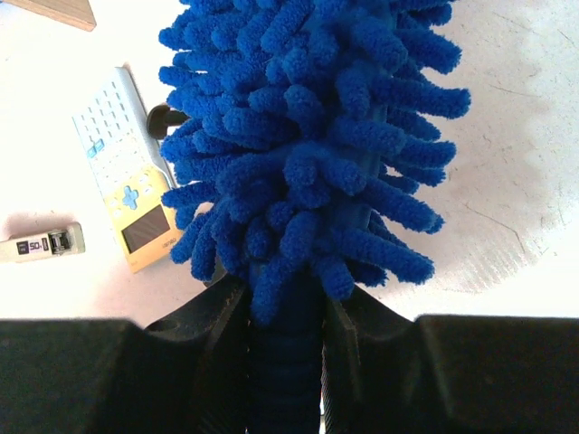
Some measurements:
Prompt: Estimate the true distance between point x=241, y=338 and point x=377, y=184. Measure in inches. Round it.
Response: 2

Prompt: How much more remote from the camera is point x=513, y=63 than point x=418, y=108? Measure in inches. Round it.
Response: 3

Prompt: What is the depth value of point x=119, y=316? Measure in inches. Round it.
Response: 14

Prompt: Which of these is closer to the viewer: point x=377, y=184 or point x=536, y=79?
Response: point x=377, y=184

Prompt: depth from camera for point x=241, y=338
Measure in inches. Round it.
Response: 4

